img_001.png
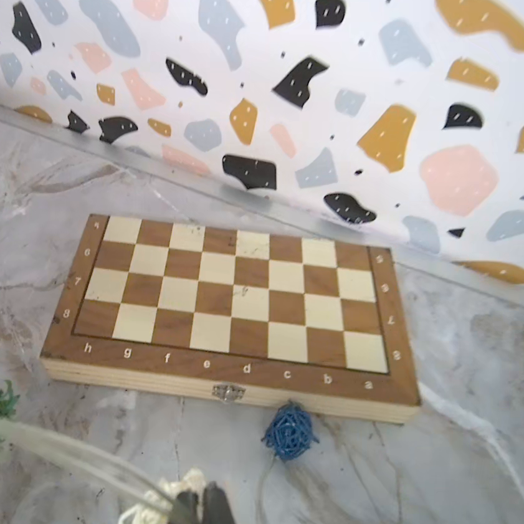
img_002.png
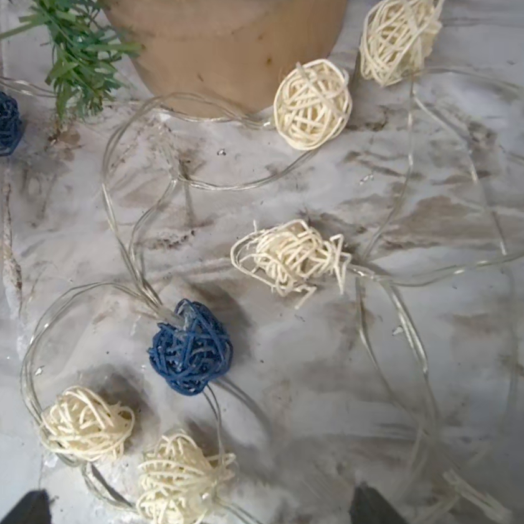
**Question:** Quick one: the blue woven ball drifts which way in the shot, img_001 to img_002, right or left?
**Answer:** left

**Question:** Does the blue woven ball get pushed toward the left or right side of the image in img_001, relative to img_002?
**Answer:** right

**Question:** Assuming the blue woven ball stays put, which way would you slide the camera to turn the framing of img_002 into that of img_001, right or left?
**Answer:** left

